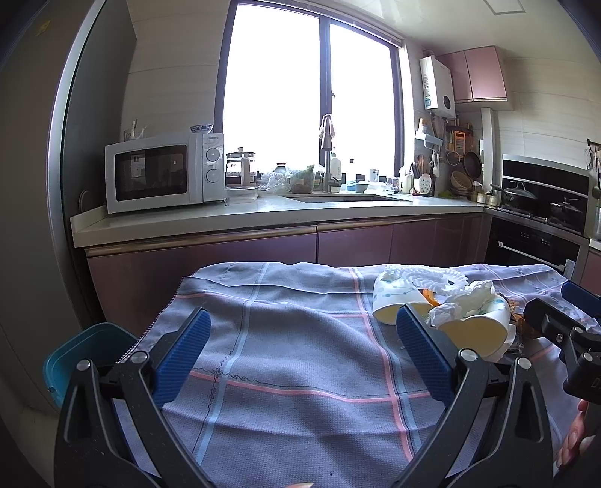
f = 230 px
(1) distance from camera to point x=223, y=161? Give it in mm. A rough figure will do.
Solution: 751 millimetres
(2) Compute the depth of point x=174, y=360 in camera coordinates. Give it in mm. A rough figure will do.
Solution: 72 millimetres
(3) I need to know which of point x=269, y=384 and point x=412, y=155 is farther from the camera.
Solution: point x=412, y=155
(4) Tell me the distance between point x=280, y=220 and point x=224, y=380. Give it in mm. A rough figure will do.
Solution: 525 millimetres
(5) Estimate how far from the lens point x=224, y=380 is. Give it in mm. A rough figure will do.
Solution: 185 millimetres
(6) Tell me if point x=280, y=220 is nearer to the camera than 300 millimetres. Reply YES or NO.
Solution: NO
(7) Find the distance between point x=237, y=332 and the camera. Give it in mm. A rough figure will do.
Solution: 269 millimetres
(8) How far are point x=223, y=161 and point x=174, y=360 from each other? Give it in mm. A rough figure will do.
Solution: 792 millimetres
